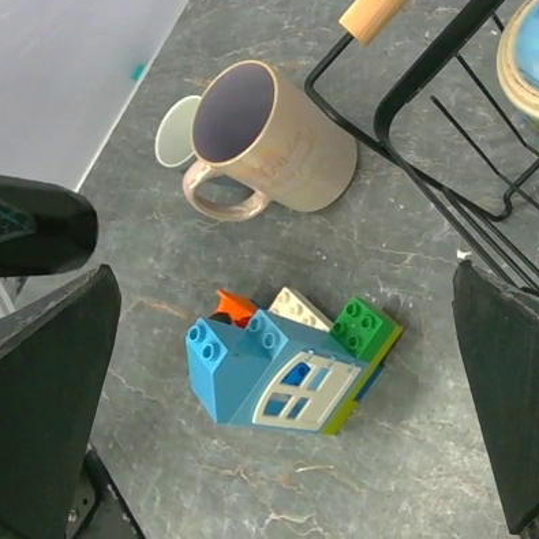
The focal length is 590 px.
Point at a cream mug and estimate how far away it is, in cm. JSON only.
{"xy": [266, 139], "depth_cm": 41.3}
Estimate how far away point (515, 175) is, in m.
0.413
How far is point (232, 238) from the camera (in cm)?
56.2
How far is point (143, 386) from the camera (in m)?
0.571
